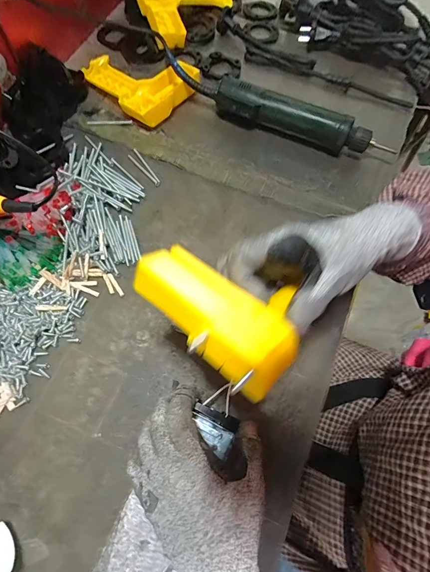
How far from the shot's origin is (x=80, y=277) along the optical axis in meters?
0.35

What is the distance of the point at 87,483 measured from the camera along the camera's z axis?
10.60 inches

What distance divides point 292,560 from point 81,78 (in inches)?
28.33

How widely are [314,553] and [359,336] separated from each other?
907 mm

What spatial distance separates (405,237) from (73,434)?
1.137 ft

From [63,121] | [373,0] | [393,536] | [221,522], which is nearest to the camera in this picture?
[221,522]

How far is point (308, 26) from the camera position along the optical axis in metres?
0.54

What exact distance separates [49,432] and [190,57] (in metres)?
0.56

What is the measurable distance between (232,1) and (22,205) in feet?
1.74

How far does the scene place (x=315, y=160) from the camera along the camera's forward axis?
465mm

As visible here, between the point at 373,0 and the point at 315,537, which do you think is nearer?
the point at 315,537

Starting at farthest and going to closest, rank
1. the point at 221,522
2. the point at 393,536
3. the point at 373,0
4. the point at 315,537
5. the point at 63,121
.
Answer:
the point at 373,0 → the point at 63,121 → the point at 315,537 → the point at 393,536 → the point at 221,522

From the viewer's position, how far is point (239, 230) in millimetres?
400

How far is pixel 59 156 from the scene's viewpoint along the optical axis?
1.344 ft

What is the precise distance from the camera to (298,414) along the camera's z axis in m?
0.31

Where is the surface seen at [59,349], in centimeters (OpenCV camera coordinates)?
(-16.4, 6.8, 32.0)

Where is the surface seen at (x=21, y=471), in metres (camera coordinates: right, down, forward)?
(-0.181, 0.174, 0.271)

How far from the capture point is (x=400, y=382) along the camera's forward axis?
37.5cm

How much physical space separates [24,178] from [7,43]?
164 millimetres

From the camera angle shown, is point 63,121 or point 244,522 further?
point 63,121

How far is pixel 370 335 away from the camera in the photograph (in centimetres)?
116.3

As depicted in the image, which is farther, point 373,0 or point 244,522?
point 373,0

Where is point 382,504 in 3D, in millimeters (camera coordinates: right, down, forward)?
(143, 187, 256)
